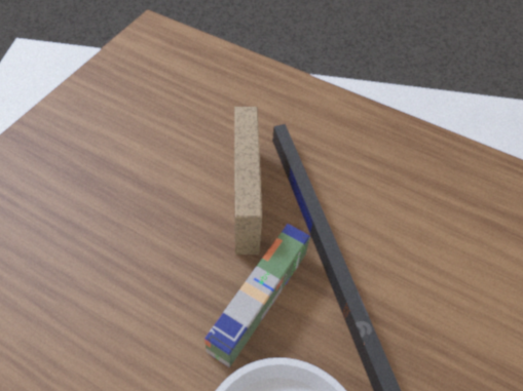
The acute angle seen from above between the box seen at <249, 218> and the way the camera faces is 5°.
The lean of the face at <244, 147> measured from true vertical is 90°.
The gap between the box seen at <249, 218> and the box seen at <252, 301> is 8 millimetres.
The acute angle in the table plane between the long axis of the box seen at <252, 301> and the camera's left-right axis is 58°.
